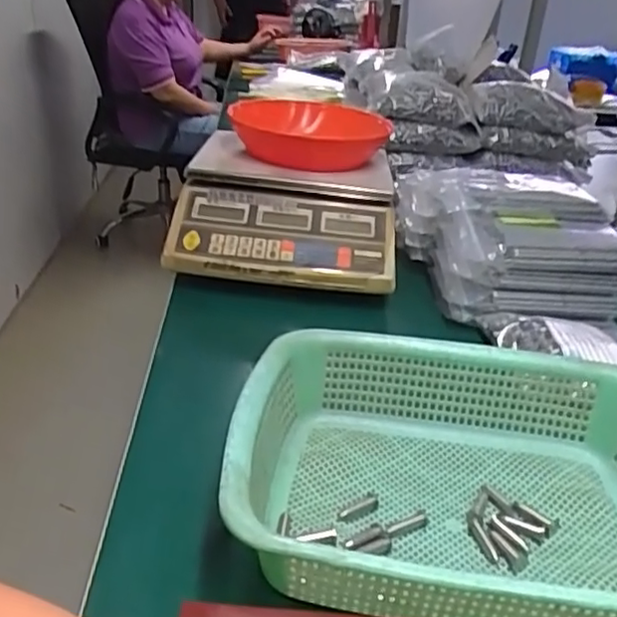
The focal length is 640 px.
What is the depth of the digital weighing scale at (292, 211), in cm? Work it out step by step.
Endpoints: (176, 202), (394, 232)
True size ≈ 27.2 cm
Size in the image = √((394 − 176)² + (232 − 202)²) = 220 px
Distance from the camera = focal length × true size ÷ size in the image = 640 × 27.2 ÷ 220 = 79.1 cm
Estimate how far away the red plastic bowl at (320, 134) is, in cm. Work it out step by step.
Endpoints: (227, 114), (392, 129)
True size ≈ 22.4 cm
Size in the image = √((392 − 227)² + (129 − 114)²) = 166 px
Distance from the camera = focal length × true size ÷ size in the image = 640 × 22.4 ÷ 166 = 86.4 cm
